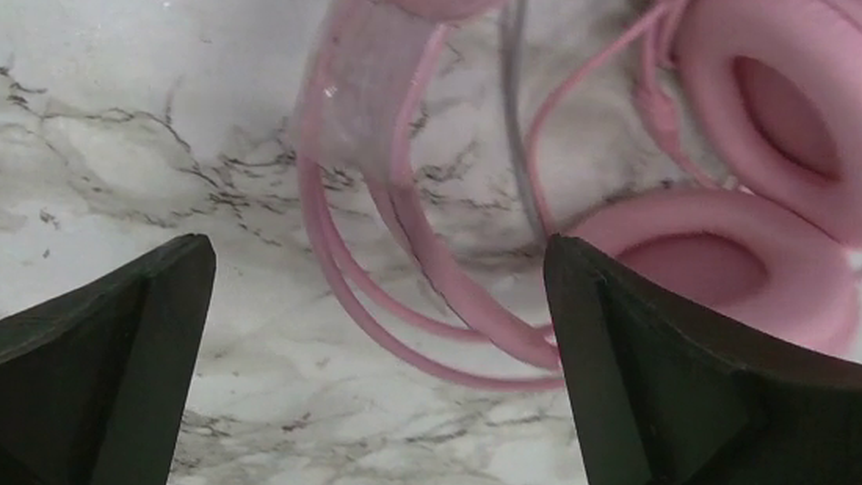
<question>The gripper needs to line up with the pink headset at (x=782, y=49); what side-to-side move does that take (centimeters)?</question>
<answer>12.2 centimeters right</answer>
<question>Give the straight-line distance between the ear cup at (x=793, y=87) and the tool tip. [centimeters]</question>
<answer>15.4 centimeters</answer>
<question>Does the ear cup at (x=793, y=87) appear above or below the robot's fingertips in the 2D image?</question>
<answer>above</answer>
